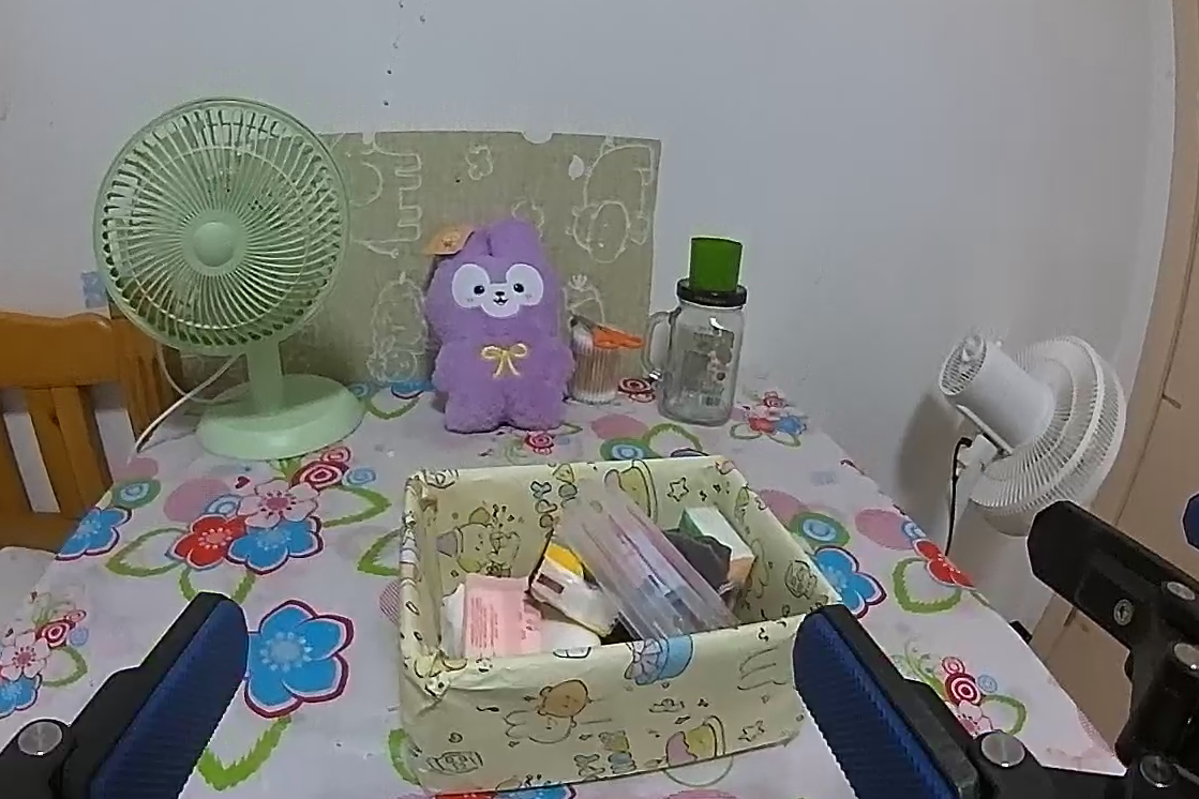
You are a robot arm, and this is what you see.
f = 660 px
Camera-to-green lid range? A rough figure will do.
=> 61 cm
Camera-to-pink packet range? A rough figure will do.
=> 32 cm
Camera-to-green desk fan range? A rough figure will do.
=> 45 cm
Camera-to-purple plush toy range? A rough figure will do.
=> 64 cm
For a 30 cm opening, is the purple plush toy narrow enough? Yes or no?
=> yes
